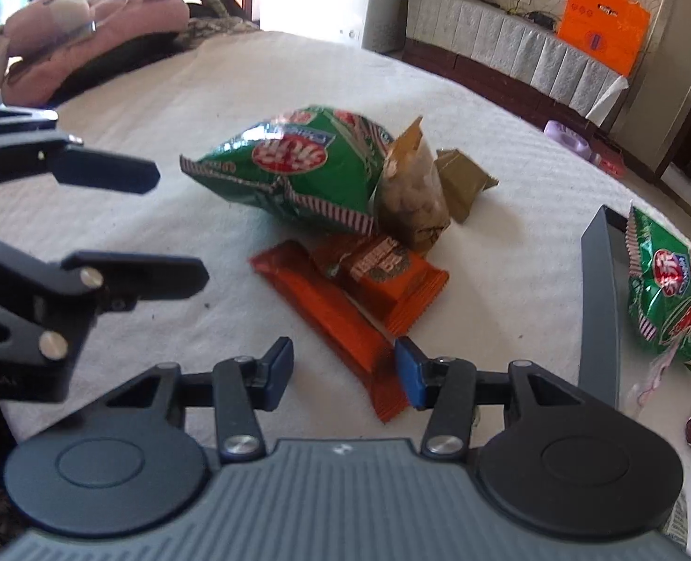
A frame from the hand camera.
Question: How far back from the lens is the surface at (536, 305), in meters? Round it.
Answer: 0.21 m.

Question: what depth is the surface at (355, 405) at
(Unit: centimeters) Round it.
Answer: 16 cm.

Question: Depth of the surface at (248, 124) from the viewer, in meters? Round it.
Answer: 0.30 m.

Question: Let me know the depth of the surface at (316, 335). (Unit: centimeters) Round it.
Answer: 18 cm.

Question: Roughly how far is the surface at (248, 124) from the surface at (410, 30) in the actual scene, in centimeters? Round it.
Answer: 183 cm.

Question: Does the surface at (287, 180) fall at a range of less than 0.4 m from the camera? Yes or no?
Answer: Yes.

